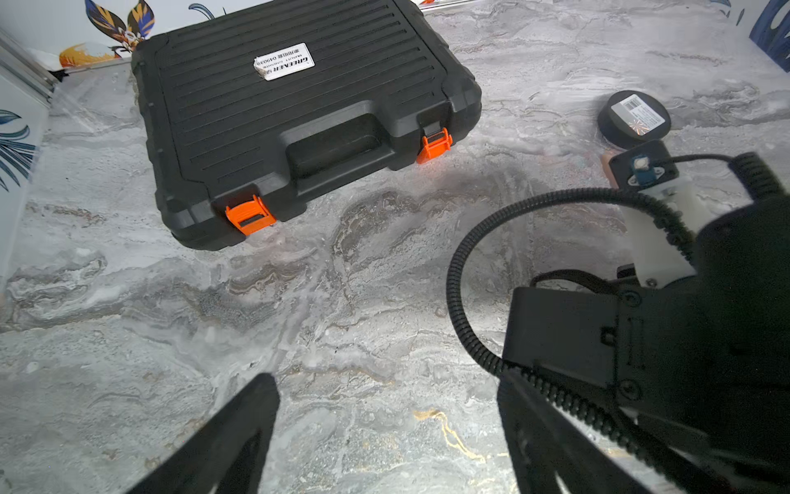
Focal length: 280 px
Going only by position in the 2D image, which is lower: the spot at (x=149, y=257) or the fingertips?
The fingertips.
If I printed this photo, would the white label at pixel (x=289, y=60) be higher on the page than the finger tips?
Yes.
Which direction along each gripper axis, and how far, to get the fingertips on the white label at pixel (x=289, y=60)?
Left by 117 mm, up by 112 mm and forward by 316 mm.
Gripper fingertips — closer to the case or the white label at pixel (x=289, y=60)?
The case.
